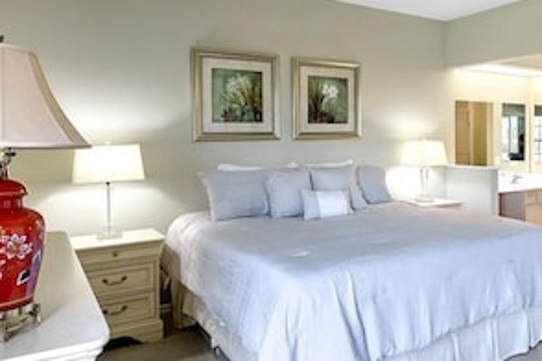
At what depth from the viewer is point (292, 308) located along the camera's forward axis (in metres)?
2.33

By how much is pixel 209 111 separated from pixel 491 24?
307cm

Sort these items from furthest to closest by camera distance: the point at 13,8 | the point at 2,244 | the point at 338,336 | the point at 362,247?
the point at 13,8 > the point at 362,247 > the point at 338,336 > the point at 2,244

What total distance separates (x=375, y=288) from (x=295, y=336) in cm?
46

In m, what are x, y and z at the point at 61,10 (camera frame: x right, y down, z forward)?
(-1.46, -1.25, 3.82)

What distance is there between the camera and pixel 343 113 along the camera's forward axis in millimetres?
4916

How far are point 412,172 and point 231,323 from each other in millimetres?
3222

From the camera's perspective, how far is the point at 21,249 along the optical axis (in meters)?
1.41

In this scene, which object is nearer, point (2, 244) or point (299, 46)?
point (2, 244)

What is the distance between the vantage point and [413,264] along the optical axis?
260 centimetres

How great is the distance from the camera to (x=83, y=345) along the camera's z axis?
1.32 m

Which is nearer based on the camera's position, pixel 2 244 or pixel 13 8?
pixel 2 244

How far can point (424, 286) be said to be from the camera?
8.48ft

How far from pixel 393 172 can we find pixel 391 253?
8.99ft

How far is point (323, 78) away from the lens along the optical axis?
4.78 meters

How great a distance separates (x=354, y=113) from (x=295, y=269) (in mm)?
2824

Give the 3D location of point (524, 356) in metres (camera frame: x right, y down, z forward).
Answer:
(1.64, 1.13, 3.02)

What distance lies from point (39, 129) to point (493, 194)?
4.43 m

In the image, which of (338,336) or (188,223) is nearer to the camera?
(338,336)

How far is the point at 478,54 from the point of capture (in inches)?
197

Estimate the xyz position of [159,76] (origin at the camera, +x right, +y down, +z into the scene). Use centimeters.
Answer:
(-85, -85, 413)

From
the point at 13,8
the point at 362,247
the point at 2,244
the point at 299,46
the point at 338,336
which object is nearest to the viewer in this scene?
the point at 2,244

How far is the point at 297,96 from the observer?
183 inches
